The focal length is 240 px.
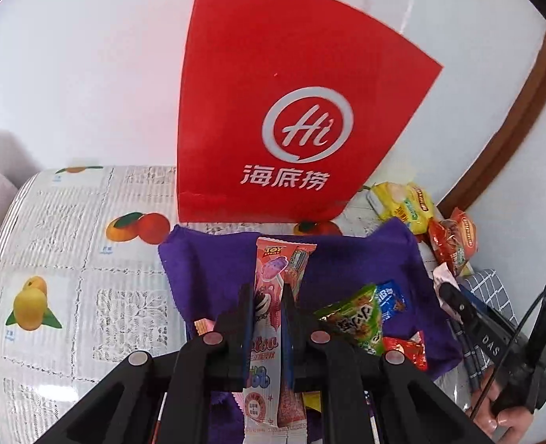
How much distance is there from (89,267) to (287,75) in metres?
0.266

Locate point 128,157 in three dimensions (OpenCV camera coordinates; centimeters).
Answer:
(-21.5, -9.9, 30.7)

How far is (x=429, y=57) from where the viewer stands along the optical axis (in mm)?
148

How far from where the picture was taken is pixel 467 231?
0.389m

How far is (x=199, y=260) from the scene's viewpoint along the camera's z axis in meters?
0.231

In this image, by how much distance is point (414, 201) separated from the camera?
39.2 cm

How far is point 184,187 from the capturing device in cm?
24.1

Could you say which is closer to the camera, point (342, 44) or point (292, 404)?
point (292, 404)

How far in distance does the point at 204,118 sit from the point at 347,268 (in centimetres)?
24.2

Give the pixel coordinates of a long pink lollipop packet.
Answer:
[266,334]

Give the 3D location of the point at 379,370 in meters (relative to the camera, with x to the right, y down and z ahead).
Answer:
(0.033, 0.045, 0.060)

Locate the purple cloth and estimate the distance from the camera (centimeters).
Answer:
[209, 271], 23.5 centimeters

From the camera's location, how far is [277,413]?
8.2 centimetres

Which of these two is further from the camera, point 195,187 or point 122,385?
point 195,187

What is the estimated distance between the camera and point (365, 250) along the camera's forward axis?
30.9cm

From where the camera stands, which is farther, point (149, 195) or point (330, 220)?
point (330, 220)

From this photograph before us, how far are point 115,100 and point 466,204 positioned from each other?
821 mm

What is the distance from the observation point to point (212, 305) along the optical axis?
0.221m

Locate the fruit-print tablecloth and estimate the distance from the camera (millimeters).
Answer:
(71, 271), 193 millimeters

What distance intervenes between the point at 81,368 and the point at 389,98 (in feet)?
1.242
